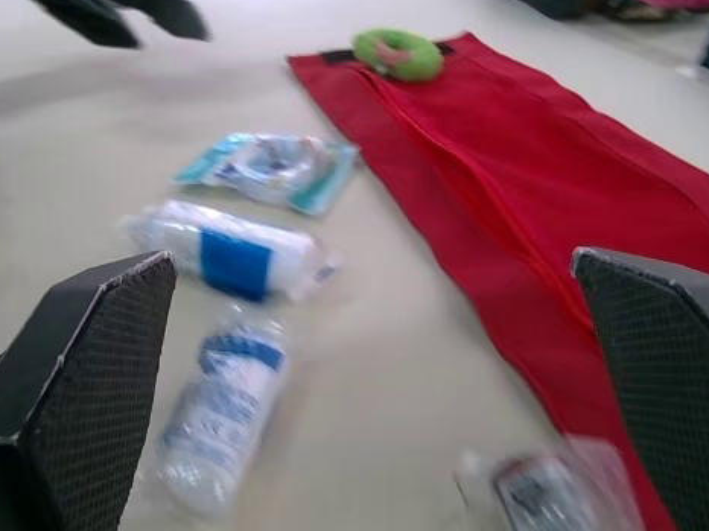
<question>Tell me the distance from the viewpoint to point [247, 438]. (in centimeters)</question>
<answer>21.3</answer>
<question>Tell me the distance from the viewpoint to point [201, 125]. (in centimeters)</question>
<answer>42.1</answer>
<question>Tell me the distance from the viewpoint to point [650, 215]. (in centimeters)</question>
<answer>33.6</answer>
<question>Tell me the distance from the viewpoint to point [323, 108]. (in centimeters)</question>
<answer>43.6</answer>
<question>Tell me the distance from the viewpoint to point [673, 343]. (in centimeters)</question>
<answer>7.9</answer>
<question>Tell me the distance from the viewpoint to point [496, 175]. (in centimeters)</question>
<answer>36.3</answer>
